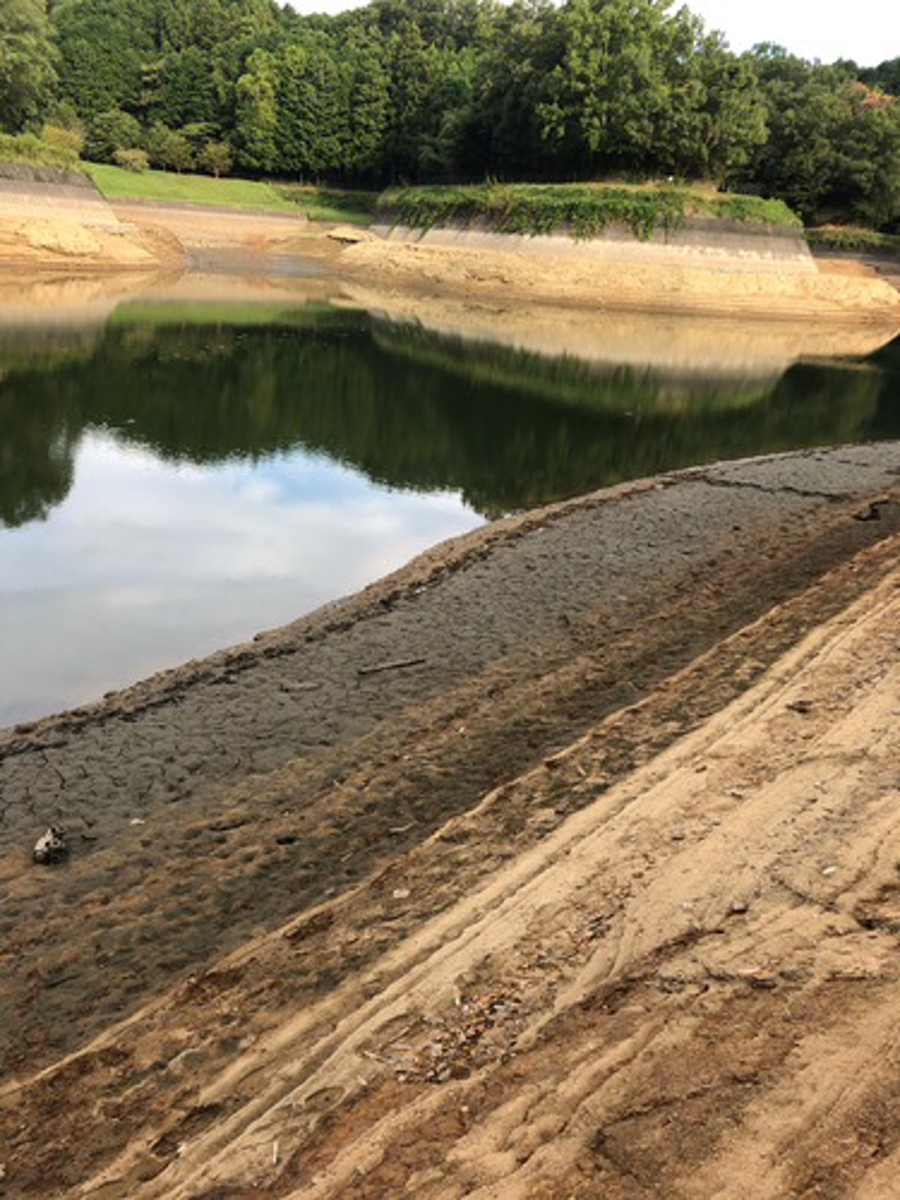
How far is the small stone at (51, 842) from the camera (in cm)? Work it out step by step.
Edge pixels: (65, 830), (35, 861)
Actual size: about 30.1 cm
Size in pixels = sqrt((65 - 35)^2 + (861 - 830)^2) = 43 px
Focal length: about 850 px
Depth = focal length * actual size / size in pixels = 850 * 30.1 / 43 = 595.0 cm
